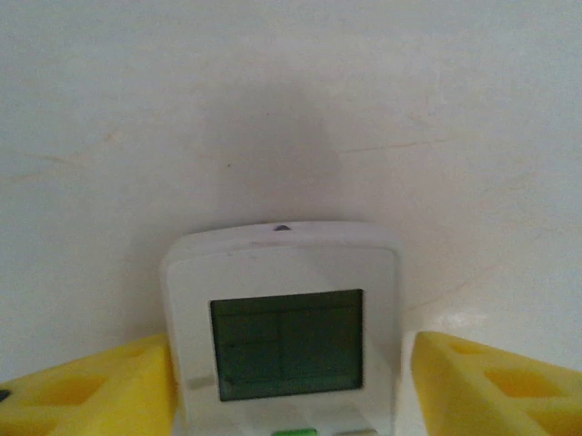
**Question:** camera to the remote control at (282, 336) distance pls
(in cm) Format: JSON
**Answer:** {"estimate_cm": 8.3}

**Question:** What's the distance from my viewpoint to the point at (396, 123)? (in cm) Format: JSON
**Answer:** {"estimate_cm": 8.8}

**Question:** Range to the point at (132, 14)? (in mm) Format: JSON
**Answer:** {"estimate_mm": 78}

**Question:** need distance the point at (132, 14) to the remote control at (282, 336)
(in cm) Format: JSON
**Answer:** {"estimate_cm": 8.0}

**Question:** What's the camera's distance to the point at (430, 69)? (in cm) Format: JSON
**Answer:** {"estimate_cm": 8.5}

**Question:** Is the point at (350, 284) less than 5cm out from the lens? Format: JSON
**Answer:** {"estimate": false}

